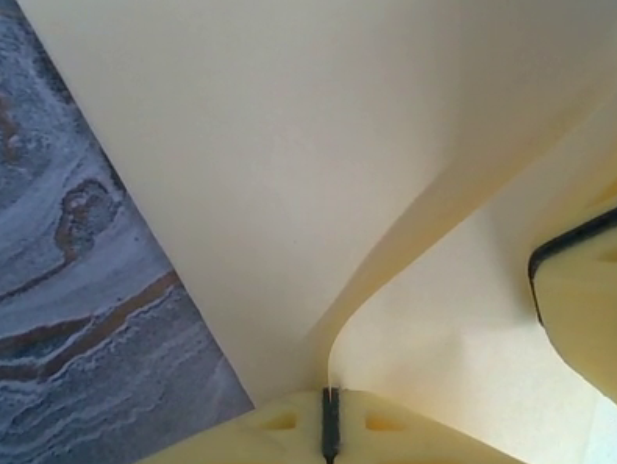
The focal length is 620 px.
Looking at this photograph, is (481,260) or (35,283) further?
(481,260)

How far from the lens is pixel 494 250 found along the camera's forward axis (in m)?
0.100

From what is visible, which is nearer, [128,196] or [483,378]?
[128,196]

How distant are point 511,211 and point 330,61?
1.56 inches

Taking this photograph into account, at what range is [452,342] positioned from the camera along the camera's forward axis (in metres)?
0.100

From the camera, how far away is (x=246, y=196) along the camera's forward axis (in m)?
0.085

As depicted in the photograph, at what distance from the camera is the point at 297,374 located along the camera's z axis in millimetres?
93

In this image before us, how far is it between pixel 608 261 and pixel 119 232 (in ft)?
0.202

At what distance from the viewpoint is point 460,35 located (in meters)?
0.093

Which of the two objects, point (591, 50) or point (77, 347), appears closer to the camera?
point (77, 347)

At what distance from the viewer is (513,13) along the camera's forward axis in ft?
0.313

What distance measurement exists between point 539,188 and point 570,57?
0.023 metres

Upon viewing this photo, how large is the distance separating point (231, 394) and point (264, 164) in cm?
3.4

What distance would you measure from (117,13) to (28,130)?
0.018 m

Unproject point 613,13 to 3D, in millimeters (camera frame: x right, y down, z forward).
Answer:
(53, -38, 103)

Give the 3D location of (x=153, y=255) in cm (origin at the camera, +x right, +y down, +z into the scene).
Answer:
(-2.1, 0.3, 8.3)

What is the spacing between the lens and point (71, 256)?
0.261 feet

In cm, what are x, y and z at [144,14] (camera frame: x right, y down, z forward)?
(-2.1, -2.8, 7.7)

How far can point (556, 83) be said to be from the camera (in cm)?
10.1

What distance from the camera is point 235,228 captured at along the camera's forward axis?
0.086m

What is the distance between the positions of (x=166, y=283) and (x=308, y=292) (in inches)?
0.81
